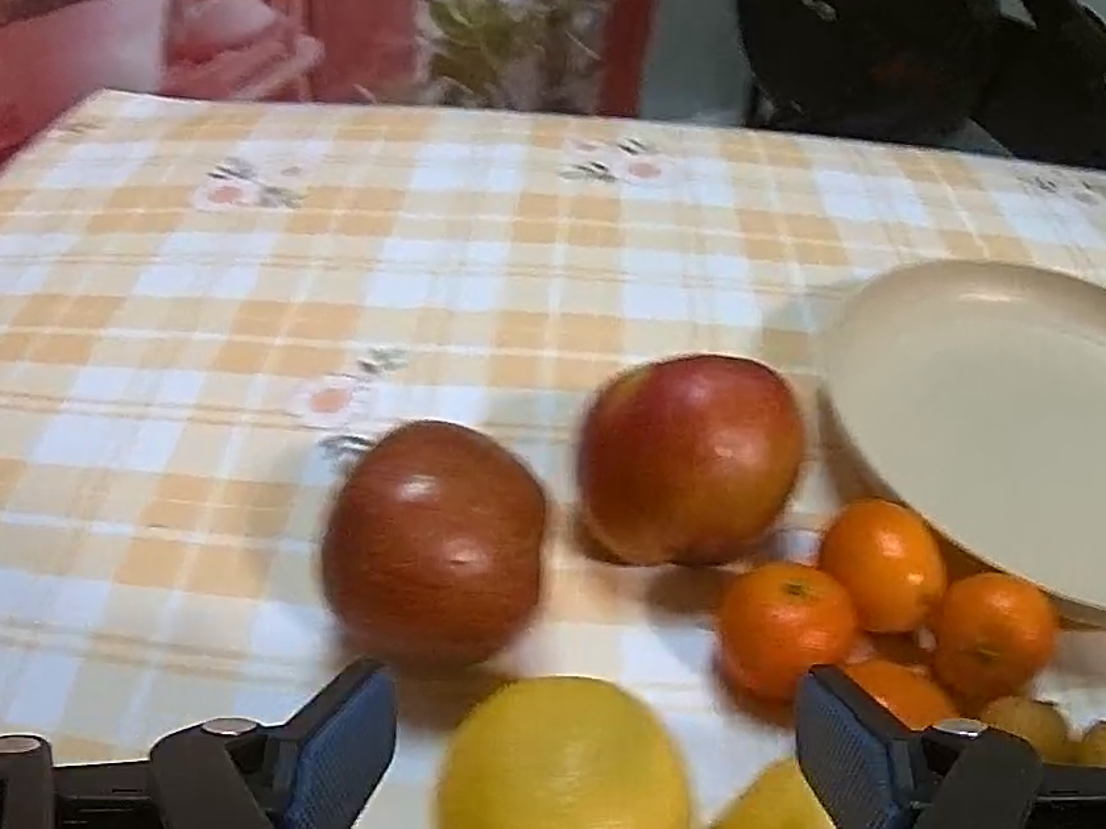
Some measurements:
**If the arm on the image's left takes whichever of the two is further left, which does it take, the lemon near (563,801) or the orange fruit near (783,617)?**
the lemon

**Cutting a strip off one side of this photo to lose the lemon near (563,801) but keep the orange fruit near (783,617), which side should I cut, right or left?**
left

